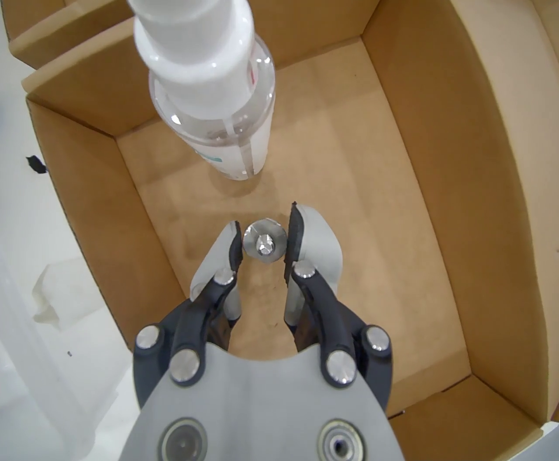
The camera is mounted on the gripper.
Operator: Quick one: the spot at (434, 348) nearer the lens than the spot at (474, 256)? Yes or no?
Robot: No
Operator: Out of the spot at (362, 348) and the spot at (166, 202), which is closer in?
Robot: The spot at (362, 348)
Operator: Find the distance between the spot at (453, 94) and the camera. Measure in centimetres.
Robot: 10.7 cm
